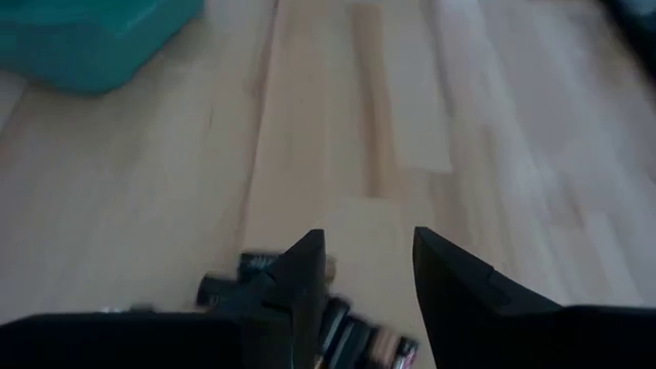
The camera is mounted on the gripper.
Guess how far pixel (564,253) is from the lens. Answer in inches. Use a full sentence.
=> From where the picture was taken, pixel (564,253) is about 8.6 inches away.
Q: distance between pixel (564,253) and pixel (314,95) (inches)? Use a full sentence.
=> Pixel (314,95) lies at a distance from pixel (564,253) of about 7.9 inches.
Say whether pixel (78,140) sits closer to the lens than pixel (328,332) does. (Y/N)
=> N
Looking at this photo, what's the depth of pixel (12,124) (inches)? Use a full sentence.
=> In camera coordinates, pixel (12,124) has a depth of 7.3 inches.
